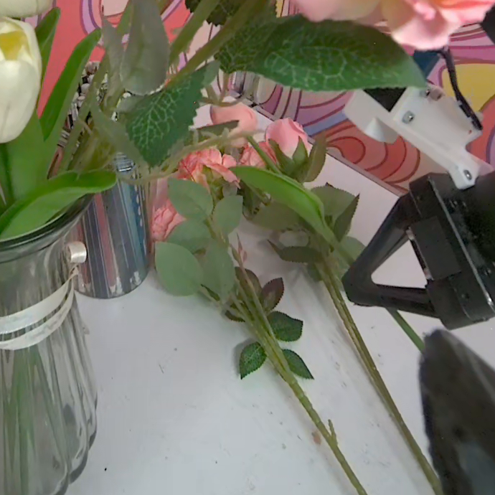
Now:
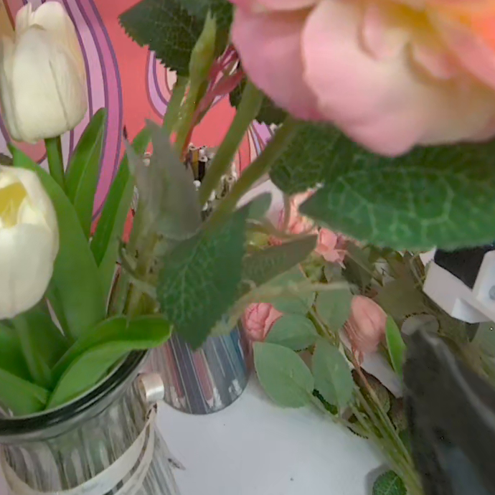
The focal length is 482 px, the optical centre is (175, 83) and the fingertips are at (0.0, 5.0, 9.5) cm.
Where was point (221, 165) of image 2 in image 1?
[181, 44]
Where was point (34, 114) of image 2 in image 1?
out of view
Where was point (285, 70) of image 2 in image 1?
out of view
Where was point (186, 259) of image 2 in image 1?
[152, 103]
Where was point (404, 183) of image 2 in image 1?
[317, 55]
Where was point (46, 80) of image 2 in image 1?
out of view
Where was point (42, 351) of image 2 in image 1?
out of view
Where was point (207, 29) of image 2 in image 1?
out of view
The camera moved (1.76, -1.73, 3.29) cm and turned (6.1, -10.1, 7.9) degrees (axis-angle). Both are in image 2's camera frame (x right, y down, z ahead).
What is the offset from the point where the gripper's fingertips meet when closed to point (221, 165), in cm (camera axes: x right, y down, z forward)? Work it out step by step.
In image 1: (181, 44)
Lens distortion: small, but non-square pixels can throw off triangulation
Depth by eye ≈ 11.3 cm
Right of the camera = (x - centre x) × depth / focal length = (221 - 175) × 11.3 / 482 = 1.1 cm
Down from the camera = (y - centre y) × depth / focal length = (165 - 83) × 11.3 / 482 = 1.9 cm
Offset = (right, down, depth) - fingertips = (1.1, 1.9, 11.3) - (0.0, 5.0, 9.5) = (1.1, -3.1, 1.8) cm
Between the fingers? no
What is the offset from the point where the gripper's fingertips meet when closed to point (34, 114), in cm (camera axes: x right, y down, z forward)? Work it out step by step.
In image 1: out of view, so can't triangulate
Depth by eye ≈ 18.9 cm
Right of the camera = (x - centre x) × depth / focal length = (34 - 175) × 18.9 / 482 = -5.5 cm
Down from the camera = (y - centre y) × depth / focal length = (114 - 83) × 18.9 / 482 = 1.2 cm
Offset = (right, down, depth) - fingertips = (-5.5, 1.2, 18.9) - (0.0, 5.0, 9.5) = (-5.5, -3.8, 9.4) cm
Between the fingers? no
